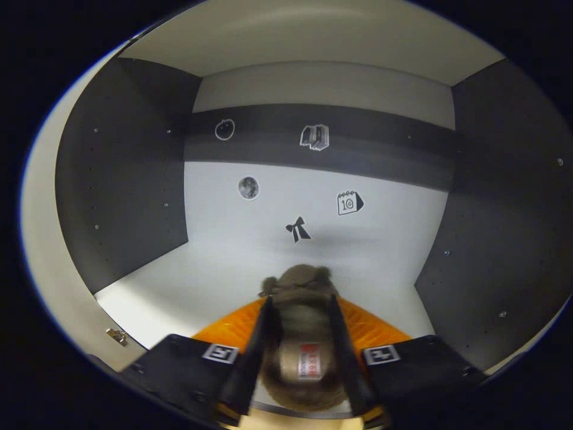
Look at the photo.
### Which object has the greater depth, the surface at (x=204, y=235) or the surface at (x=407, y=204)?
Of the surface at (x=204, y=235) and the surface at (x=407, y=204), the more distant from the viewpoint is the surface at (x=204, y=235).

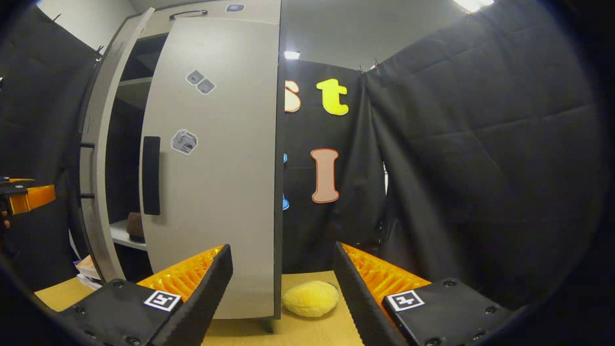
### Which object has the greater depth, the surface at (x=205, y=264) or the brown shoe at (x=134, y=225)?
Of the surface at (x=205, y=264) and the brown shoe at (x=134, y=225), the more distant from the viewpoint is the brown shoe at (x=134, y=225).

